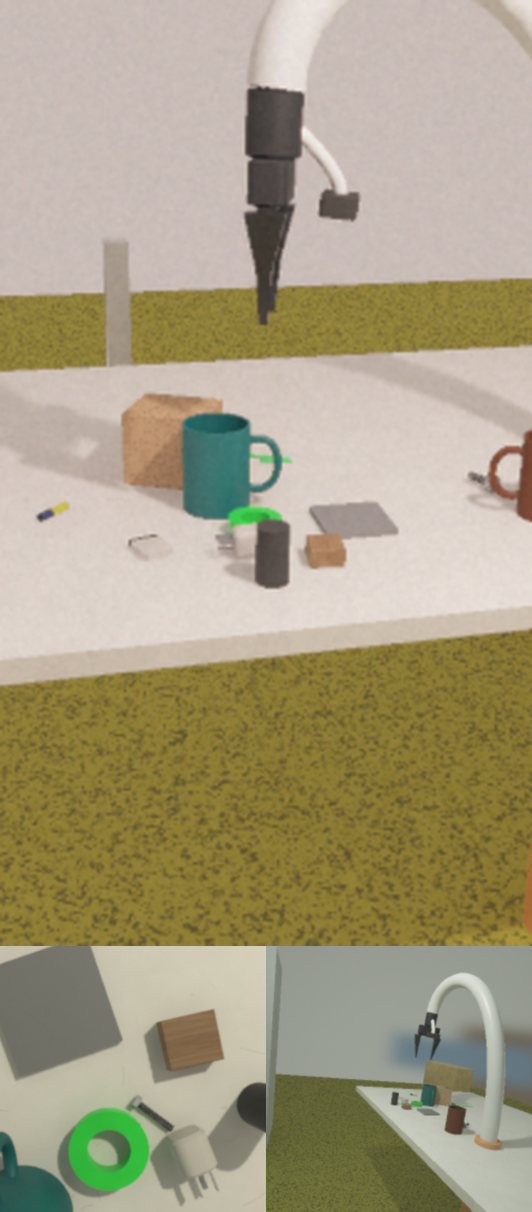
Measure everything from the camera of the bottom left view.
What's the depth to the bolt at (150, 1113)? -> roughly 344 mm
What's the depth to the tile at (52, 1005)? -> roughly 330 mm
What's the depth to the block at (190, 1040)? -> roughly 327 mm
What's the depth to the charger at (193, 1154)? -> roughly 322 mm
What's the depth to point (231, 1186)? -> roughly 361 mm
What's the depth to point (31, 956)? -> roughly 326 mm
